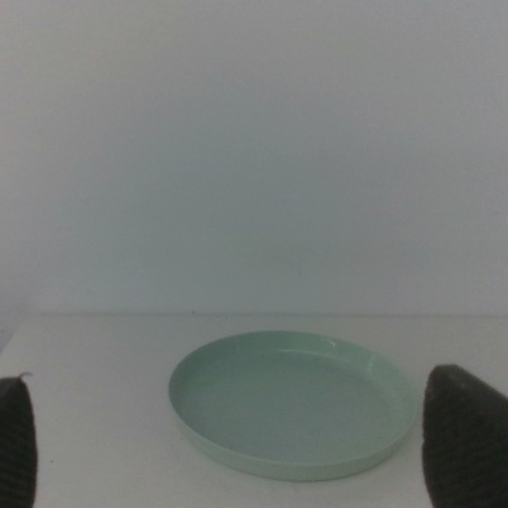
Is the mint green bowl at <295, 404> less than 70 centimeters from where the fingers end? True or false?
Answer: True.
